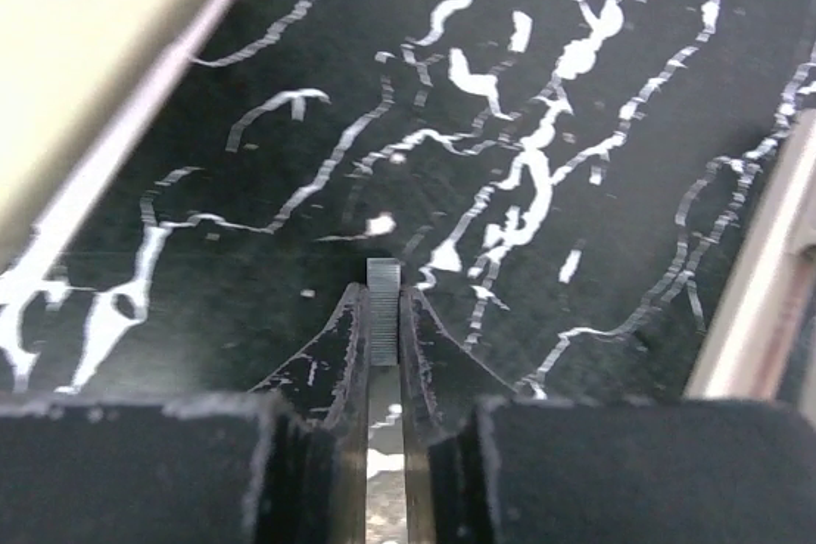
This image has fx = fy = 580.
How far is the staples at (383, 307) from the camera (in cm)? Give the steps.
Physical span ≈ 2.9 cm
Edge pixels: (383, 258), (383, 366)
Apparent span = 366 − 258 = 108 px
Depth = focal length × physical span ÷ apparent span = 580 × 2.9 ÷ 108 = 15.6 cm
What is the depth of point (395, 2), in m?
0.15
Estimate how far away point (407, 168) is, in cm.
15.6
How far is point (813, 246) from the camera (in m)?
0.18
